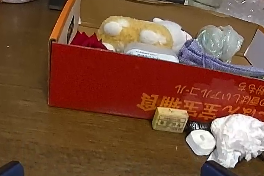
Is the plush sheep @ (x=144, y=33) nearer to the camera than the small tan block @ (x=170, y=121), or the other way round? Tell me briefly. The small tan block, I think.
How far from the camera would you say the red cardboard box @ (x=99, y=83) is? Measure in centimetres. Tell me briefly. Depth: 25.5 centimetres.
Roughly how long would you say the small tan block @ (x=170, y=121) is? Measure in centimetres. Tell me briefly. Roughly 3.4 centimetres at its longest.
